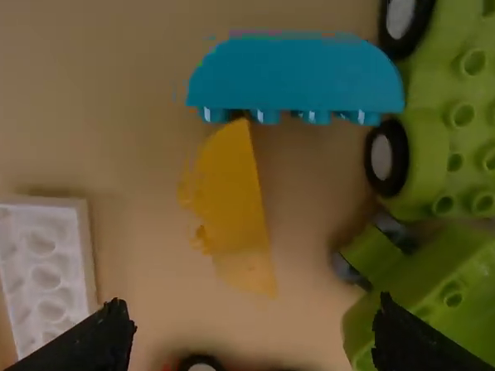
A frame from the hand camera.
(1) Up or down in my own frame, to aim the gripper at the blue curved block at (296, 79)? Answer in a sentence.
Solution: It's up in the gripper's frame.
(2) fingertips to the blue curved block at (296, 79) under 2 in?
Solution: No
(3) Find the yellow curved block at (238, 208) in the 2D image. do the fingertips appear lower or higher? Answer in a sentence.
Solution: The fingertips are lower in the 2D image.
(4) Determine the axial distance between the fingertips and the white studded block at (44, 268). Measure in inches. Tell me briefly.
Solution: About 1.6 in along the axis.
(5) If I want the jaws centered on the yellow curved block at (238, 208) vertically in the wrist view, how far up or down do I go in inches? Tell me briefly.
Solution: Roughly 0.8 in up.
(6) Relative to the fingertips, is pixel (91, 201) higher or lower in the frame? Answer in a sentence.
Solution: In the frame, pixel (91, 201) appears higher than the fingertips.
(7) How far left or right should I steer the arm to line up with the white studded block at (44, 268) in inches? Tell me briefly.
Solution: Close to 3.5 in left.
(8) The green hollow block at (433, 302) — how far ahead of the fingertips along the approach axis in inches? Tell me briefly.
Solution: The green hollow block at (433, 302): 0.6 in.
